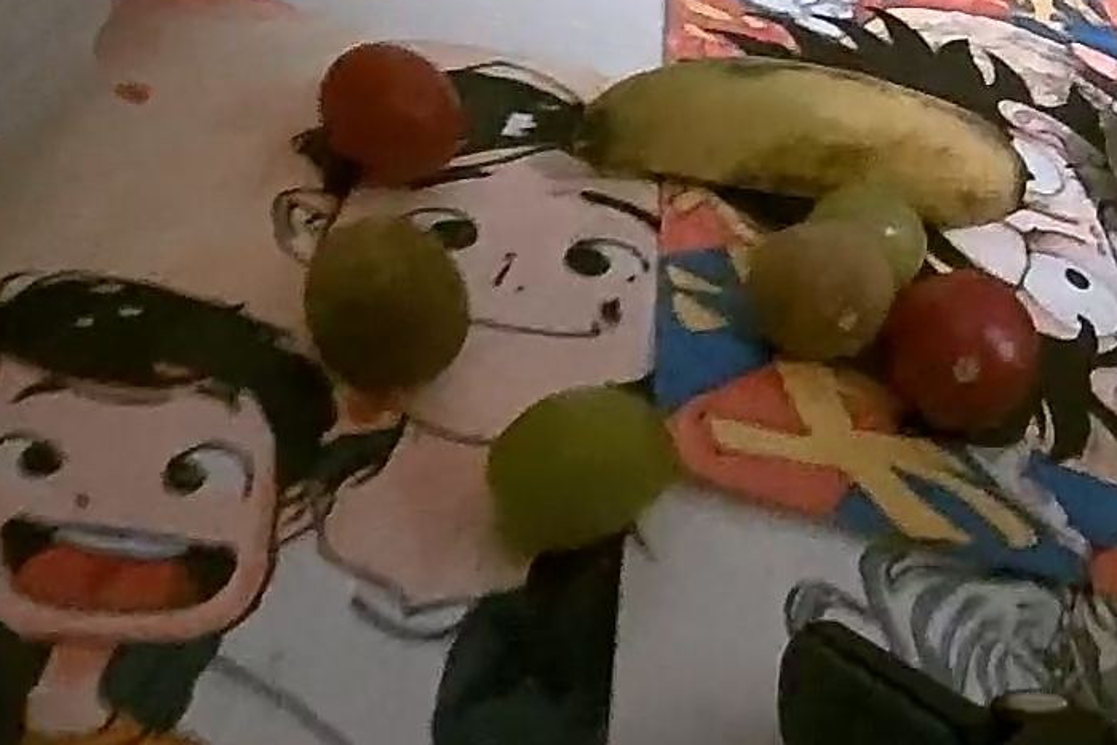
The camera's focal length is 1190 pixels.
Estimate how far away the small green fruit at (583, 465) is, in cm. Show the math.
Physical size: about 2.8 cm
Edge pixels: (495, 495), (669, 437)
Size in pixels = sqrt((669 - 495)^2 + (495 - 437)^2) = 183 px
Depth = focal length * physical size / size in pixels = 1190 * 2.8 / 183 = 18.2 cm
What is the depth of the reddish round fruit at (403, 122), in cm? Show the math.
Physical size: about 3.2 cm
Edge pixels: (330, 68), (451, 158)
Size in pixels = sqrt((451 - 330)^2 + (158 - 68)^2) = 151 px
Depth = focal length * physical size / size in pixels = 1190 * 3.2 / 151 = 25.2 cm
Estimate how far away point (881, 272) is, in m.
0.213
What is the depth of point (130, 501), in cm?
18.4
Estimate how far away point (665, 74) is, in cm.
25.1
